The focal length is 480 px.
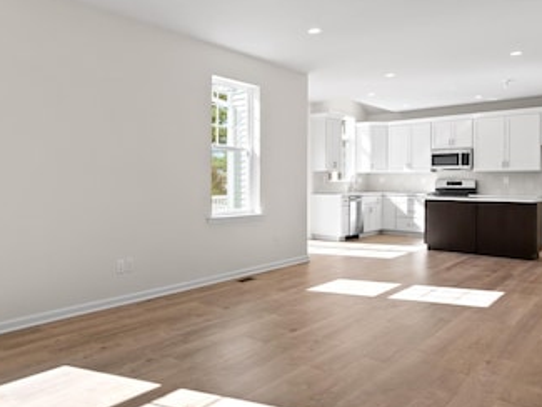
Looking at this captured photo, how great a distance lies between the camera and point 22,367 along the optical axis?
282 centimetres

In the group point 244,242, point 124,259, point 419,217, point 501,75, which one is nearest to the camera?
point 124,259

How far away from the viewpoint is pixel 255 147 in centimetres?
620

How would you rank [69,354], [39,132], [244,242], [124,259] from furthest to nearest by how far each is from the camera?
[244,242] > [124,259] > [39,132] > [69,354]

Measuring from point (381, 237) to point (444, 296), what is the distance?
16.5 ft

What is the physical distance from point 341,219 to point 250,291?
4.63 meters

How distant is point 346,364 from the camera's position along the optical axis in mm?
3200

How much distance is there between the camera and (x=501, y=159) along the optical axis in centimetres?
951

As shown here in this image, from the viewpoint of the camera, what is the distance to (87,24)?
13.1 feet

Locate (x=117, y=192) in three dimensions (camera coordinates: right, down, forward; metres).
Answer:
(-1.45, -0.10, 4.34)

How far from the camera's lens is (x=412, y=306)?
189 inches

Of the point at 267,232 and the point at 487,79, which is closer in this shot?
the point at 267,232

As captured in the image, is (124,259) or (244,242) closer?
(124,259)

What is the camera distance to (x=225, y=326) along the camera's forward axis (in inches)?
153

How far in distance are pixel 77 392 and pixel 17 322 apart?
1353mm

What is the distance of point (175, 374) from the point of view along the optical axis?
9.44 ft

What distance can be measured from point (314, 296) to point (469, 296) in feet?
5.12

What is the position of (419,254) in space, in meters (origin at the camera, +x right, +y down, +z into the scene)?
(2.25, 0.78, 8.17)

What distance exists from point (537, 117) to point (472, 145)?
1083mm

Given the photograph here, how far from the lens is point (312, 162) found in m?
9.71

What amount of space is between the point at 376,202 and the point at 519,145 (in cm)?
276

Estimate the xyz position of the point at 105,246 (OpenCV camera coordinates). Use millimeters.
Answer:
(-1524, 389, 4239)

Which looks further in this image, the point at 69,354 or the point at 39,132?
the point at 39,132
